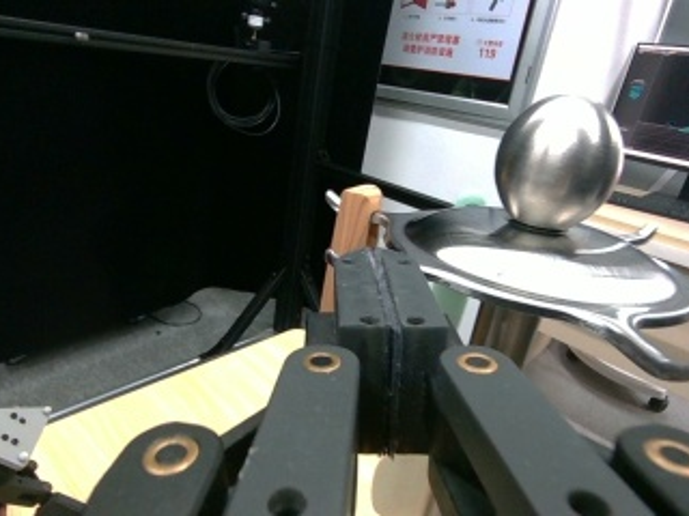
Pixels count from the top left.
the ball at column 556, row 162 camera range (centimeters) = 11.9
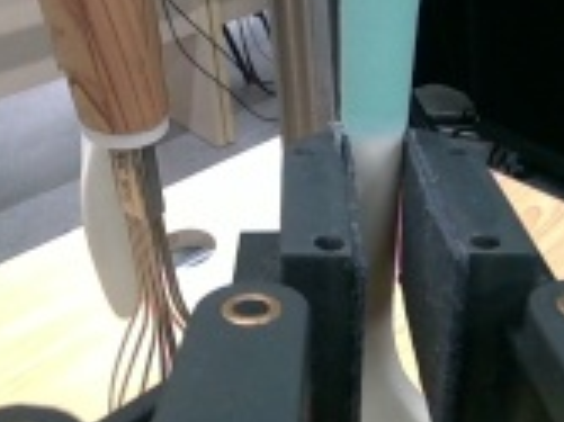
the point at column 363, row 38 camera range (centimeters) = 9.0
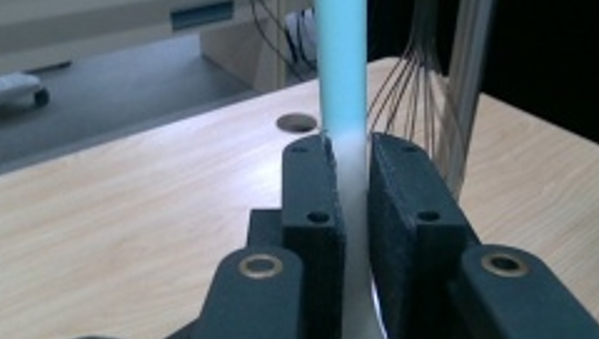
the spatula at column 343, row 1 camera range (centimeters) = 9.4
